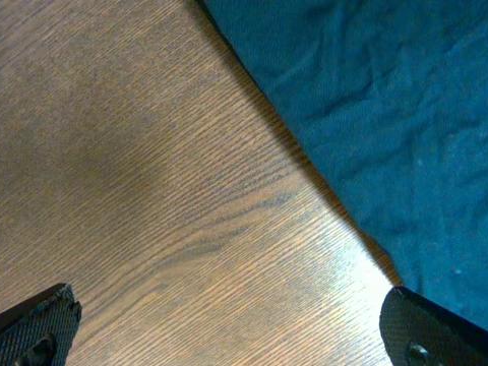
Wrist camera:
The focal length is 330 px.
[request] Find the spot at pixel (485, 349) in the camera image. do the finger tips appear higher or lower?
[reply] higher
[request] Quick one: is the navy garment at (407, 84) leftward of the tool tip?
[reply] no
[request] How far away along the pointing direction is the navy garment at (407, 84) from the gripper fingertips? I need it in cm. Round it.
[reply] 12 cm
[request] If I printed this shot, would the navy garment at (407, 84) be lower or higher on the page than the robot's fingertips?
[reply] higher
